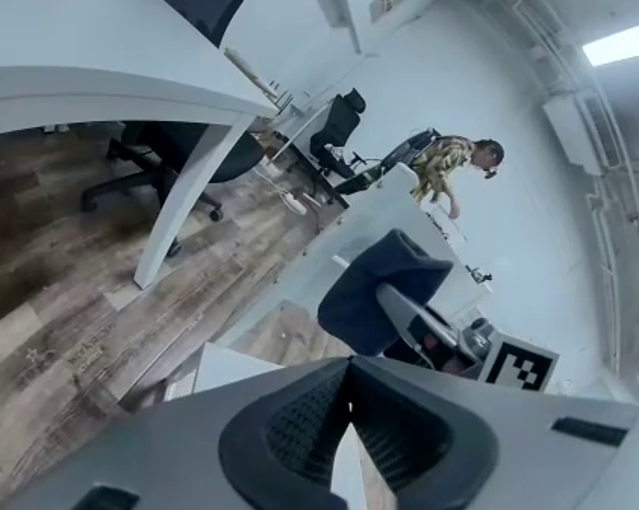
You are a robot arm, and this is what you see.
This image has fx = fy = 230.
<question>If you measured straight from the surface at <330, 161> to the cloth seen at <355, 301> with a ruler, what would you get? No need to be exact. Write numbers in words.</question>
<answer>two hundred seventeen centimetres</answer>
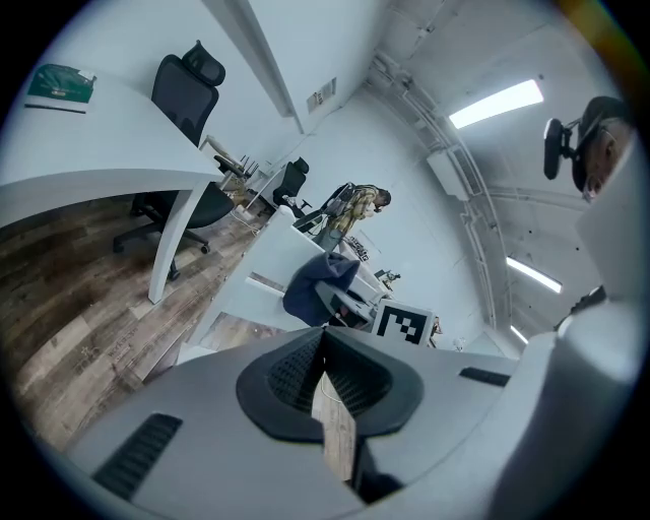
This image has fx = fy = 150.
<question>If you measured straight from the surface at <415, 159> to the cloth seen at <317, 287> with a ruler, what would you get? No need to be exact. Write numbers in words.</question>
<answer>three hundred twenty-one centimetres</answer>
